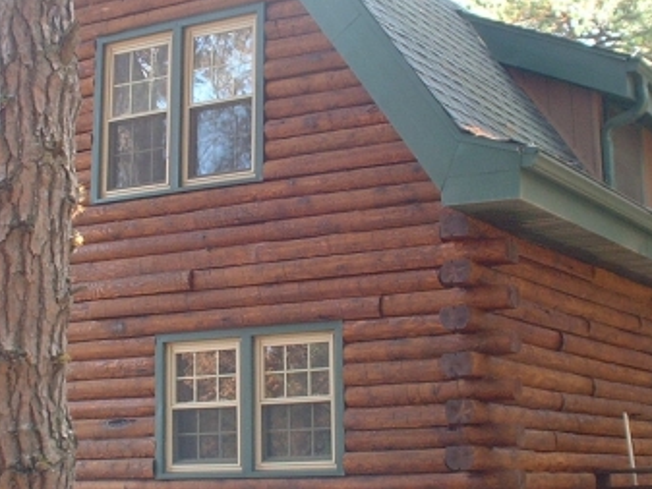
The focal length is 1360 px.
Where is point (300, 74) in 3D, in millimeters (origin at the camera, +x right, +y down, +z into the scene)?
(-195, -1305, 10514)

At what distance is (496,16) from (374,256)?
712 inches

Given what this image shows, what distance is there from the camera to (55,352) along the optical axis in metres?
7.32

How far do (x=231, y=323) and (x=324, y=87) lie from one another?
193 cm

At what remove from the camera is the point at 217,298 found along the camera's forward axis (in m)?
10.6

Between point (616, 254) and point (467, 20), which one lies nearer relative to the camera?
point (616, 254)

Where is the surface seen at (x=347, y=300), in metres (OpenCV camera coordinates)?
(0.15, 0.41, 10.03)

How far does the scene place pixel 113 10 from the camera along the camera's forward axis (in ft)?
38.3

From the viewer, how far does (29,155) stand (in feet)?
24.6

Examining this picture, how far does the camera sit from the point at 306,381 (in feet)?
33.5

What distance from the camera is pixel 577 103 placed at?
12.2 metres

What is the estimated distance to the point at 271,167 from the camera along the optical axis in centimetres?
1053

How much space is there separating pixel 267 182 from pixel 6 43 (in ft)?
10.6

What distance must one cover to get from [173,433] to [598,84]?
4655 mm

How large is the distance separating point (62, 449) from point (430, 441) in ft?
10.4

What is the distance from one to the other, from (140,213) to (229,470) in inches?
89.0

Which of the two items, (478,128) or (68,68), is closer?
(68,68)

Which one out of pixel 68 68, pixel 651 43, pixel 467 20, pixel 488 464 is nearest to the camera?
pixel 68 68

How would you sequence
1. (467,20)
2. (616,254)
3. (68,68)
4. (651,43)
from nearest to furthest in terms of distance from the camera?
(68,68)
(616,254)
(467,20)
(651,43)

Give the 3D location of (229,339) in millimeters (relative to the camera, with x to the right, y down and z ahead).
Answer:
(-749, 735, 10535)

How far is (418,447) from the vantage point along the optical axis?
9.61 meters

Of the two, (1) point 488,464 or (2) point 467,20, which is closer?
(1) point 488,464

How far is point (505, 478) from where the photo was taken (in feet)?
31.6
